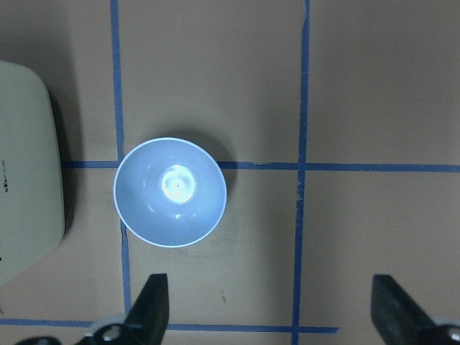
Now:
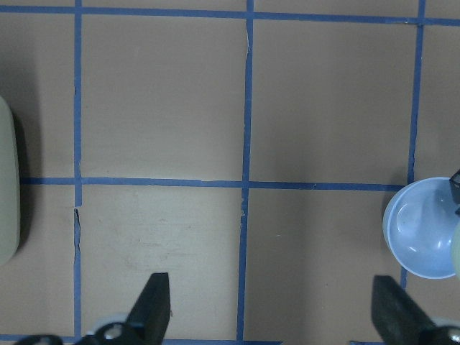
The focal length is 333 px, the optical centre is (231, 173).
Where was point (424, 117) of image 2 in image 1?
out of view
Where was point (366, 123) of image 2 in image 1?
[439, 97]
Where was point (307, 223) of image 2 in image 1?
[368, 207]
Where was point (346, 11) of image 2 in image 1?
out of view
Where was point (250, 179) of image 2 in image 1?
[307, 160]
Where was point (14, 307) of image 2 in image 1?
[62, 293]
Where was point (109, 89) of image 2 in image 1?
[152, 63]
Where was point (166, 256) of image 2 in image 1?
[216, 242]
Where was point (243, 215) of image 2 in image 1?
[299, 199]
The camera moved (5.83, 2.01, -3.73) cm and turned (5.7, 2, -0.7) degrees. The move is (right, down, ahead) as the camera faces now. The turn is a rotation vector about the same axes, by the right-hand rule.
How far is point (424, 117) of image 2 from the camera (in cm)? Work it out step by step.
Same point in image 1: out of view, so can't triangulate
Estimated depth ≈ 48.3 cm
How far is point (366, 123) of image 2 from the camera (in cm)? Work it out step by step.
Same point in image 1: (439, 97)
Lens distortion: small
Without the rotation = (439, 97) rotated by (-5.7, -2, 0.7) degrees = (421, 135)
Shift in x = 421 − 366 = 55 px
Pixels from centre = 421 − 231 = 190 px
Depth = (focal length × move right − pixels from centre × move ahead) ÷ shift = (333 × 5.83 − 190 × (-3.73)) ÷ 55 = (1941.39 − (-708.7)) ÷ 55 = 2650.09 ÷ 55 = 48.2 cm
